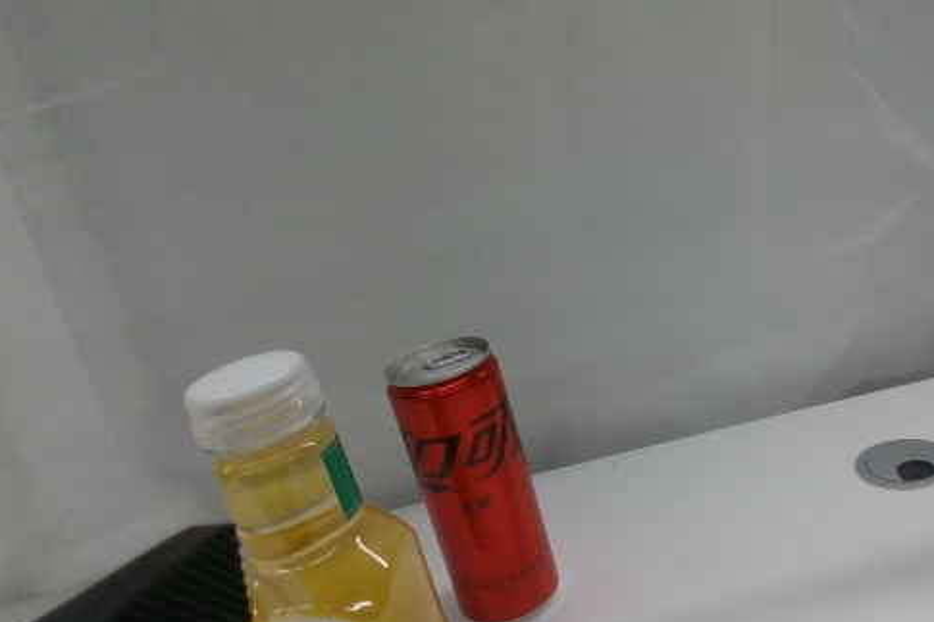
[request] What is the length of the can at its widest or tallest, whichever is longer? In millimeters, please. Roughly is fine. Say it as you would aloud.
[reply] One hundred fifty millimetres
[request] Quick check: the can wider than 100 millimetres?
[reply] No
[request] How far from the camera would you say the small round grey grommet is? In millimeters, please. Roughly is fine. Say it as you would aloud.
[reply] Five hundred thirty millimetres
